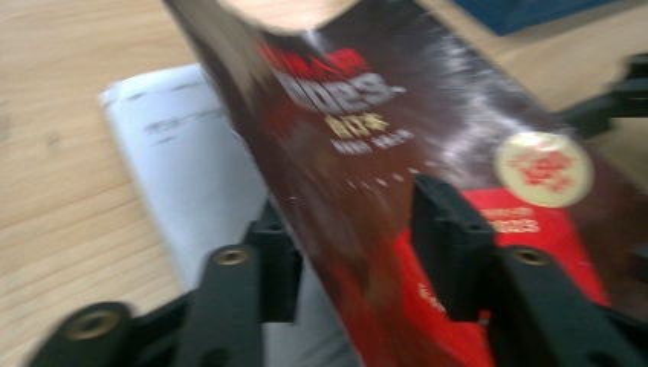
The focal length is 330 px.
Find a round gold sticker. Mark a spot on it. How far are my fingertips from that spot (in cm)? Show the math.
Where the fingertips would meet: at (352, 205), depth ≈ 11.4 cm
Round gold sticker: at (543, 164), depth ≈ 18.5 cm
Forward = object depth − fingertip depth = 18.5 − 11.4 = 7.1 cm
Right of the fingertips ≈ 11.4 cm
Down from the fingertips ≈ -1.8 cm
Straight-line distance = √(forward² + right² + down²) = √(7.1² + 11.4² + (-1.8)²) = 13.6 cm
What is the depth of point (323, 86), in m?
0.207
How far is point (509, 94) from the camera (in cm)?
20.7
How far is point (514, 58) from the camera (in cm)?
26.6
